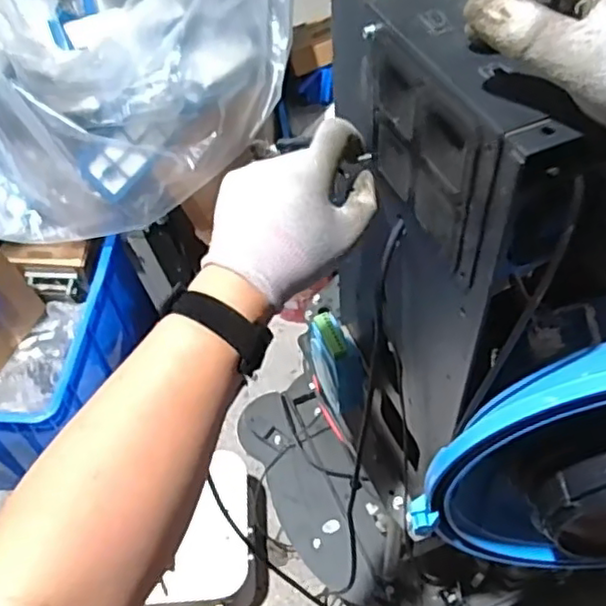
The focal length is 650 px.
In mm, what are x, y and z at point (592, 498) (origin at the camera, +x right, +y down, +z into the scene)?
(200, 136, 450)

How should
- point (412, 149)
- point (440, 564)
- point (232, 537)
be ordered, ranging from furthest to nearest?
point (232, 537) > point (440, 564) > point (412, 149)

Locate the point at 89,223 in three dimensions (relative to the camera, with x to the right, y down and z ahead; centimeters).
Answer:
(-36.9, -13.6, 112.1)

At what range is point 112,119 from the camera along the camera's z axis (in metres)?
1.07

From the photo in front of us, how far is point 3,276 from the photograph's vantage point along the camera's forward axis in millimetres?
1062

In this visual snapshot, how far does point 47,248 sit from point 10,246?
0.204 ft

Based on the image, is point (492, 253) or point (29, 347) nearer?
point (492, 253)

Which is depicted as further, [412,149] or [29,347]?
[29,347]

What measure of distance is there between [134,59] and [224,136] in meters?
0.19

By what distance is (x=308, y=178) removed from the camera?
1.430 ft

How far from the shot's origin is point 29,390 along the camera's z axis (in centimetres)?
99.0

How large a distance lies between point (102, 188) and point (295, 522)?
0.62 m

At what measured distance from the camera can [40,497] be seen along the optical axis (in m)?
0.35

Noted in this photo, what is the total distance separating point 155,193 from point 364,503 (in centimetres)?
62.4

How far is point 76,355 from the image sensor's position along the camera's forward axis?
41.10 inches

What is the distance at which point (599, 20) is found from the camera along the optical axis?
0.29 m

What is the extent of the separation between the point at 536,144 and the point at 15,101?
3.043 feet

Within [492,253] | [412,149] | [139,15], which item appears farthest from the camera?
[139,15]

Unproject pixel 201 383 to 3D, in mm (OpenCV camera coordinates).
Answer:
(-62, 49, 393)

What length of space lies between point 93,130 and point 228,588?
2.459 ft

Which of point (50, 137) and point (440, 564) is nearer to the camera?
point (440, 564)

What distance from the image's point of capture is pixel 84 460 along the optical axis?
14.12 inches

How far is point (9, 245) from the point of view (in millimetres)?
1151
